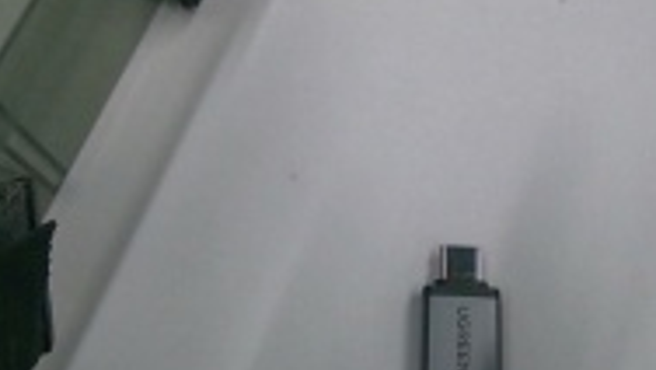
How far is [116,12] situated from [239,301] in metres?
0.062

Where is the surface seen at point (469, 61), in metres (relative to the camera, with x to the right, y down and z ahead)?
(0.031, -0.027, 0.165)

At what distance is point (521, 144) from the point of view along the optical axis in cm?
15.8

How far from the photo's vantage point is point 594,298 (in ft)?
0.483

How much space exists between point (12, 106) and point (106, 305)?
45 millimetres

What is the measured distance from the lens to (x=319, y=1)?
17.2cm

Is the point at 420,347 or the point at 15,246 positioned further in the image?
the point at 420,347

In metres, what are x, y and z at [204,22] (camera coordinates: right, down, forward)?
(-0.028, -0.037, 0.171)

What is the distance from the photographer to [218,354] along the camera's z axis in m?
0.147

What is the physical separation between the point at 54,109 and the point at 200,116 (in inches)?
1.28

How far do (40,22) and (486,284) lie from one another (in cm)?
9.2

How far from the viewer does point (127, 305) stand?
150 millimetres

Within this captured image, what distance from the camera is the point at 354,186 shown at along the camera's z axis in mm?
157

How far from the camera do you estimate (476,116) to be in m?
0.161

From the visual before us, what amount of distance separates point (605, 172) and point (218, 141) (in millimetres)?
81

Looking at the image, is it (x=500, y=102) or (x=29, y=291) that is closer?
(x=29, y=291)

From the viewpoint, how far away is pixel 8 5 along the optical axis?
0.563 ft

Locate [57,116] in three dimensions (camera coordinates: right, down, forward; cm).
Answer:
(-5.1, -1.3, 14.4)

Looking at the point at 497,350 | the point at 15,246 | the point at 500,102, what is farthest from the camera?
the point at 500,102

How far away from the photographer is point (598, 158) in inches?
6.17

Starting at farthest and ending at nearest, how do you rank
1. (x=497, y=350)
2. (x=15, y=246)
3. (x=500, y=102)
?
(x=500, y=102)
(x=497, y=350)
(x=15, y=246)

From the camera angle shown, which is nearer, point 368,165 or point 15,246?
point 15,246
